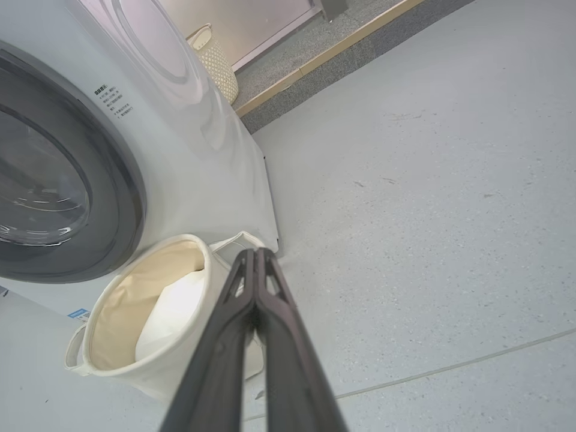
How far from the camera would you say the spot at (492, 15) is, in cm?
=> 92.8cm
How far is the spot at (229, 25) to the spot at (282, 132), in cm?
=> 60.0cm
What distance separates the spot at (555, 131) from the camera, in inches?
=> 23.7in
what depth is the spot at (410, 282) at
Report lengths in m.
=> 0.545m
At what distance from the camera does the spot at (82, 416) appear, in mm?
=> 700mm
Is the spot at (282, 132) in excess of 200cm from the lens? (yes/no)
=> no
